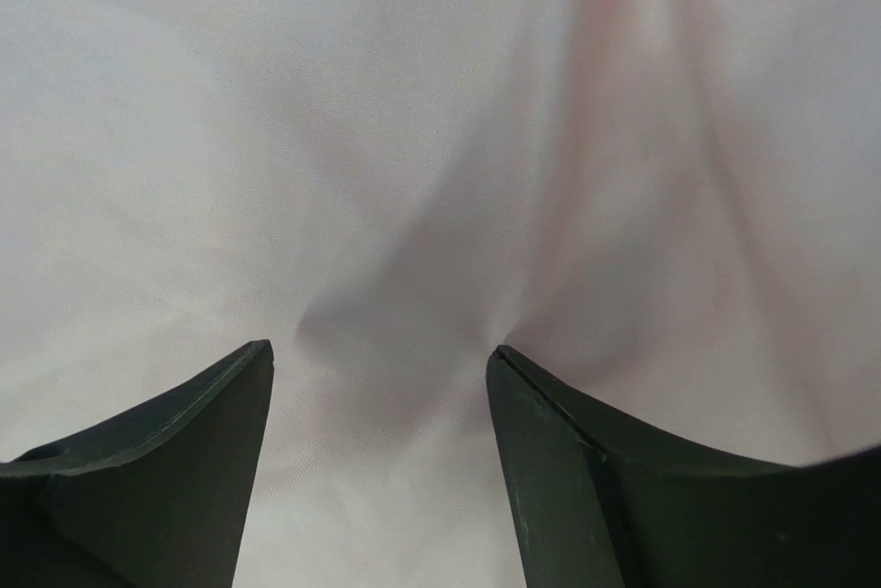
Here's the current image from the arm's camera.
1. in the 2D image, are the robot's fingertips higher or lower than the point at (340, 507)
The robot's fingertips are higher in the 2D image.
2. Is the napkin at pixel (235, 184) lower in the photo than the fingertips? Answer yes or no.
No.
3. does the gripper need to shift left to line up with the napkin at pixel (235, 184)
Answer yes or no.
Yes.
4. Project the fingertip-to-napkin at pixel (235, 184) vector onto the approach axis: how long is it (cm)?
I'd say 4.4 centimetres.
